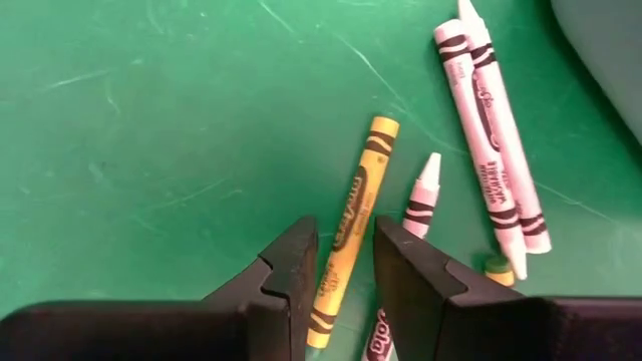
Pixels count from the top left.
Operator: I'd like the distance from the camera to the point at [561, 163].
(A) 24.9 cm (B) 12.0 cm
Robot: B
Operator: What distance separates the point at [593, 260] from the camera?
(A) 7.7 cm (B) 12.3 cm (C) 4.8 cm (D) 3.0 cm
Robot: B
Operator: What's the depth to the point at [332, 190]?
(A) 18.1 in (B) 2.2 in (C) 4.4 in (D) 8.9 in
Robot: C
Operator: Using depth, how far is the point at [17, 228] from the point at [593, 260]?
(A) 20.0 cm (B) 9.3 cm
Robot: A
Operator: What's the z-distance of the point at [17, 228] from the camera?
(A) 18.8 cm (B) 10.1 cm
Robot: B
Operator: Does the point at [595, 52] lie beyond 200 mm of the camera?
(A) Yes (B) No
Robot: B
